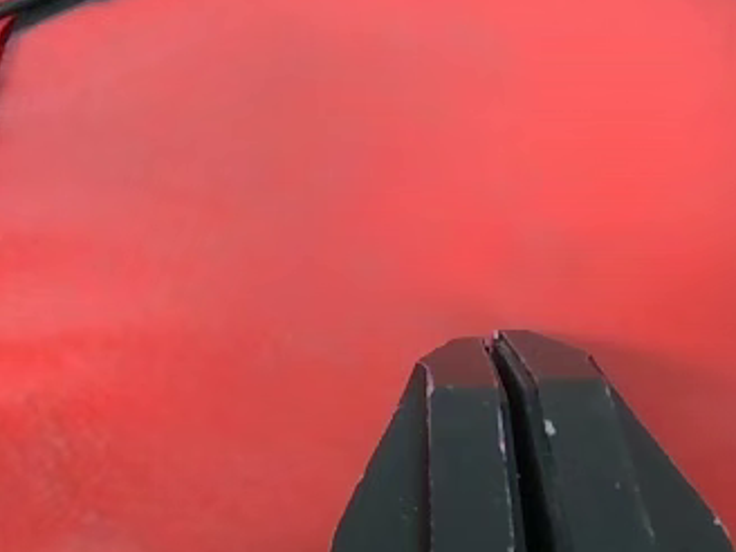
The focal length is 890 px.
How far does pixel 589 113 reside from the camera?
0.13m

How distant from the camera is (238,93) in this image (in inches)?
5.55

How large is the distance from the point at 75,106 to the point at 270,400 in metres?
0.07

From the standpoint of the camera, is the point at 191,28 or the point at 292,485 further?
the point at 191,28

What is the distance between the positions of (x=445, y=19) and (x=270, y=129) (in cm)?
3.3

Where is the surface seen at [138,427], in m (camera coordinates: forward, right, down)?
(0.115, -0.030, 0.020)

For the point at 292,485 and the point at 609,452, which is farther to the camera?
the point at 292,485

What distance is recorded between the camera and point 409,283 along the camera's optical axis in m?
0.12

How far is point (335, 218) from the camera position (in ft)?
0.41

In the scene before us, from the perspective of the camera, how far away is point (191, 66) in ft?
0.48

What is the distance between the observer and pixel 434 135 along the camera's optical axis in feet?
0.42

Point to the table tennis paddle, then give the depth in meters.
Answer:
(357,234), 0.123 meters

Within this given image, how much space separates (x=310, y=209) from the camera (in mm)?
127

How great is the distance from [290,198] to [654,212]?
50 mm

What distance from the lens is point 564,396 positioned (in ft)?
0.25

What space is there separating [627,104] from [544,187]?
0.02 meters

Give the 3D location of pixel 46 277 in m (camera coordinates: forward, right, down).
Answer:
(0.131, -0.047, 0.000)

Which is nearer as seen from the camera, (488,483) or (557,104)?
(488,483)
